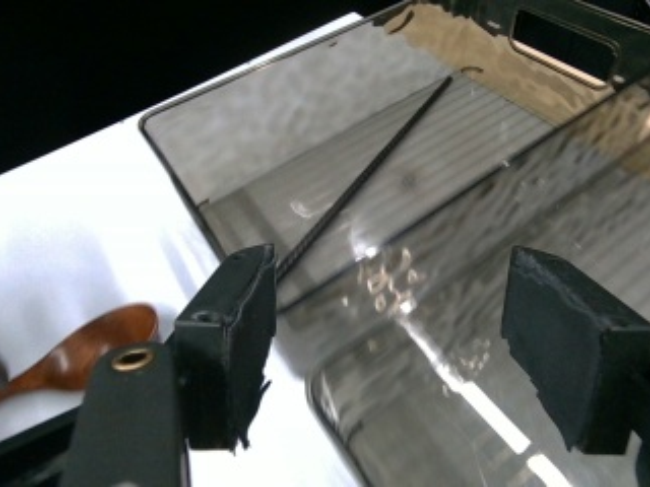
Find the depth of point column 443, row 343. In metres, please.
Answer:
0.208 m
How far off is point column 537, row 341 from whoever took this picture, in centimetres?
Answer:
8.6 cm
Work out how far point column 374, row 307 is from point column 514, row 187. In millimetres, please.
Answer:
88 mm
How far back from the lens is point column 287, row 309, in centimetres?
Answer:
16.1 cm
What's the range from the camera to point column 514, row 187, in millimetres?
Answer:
203 mm
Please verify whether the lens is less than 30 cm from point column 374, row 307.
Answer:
Yes
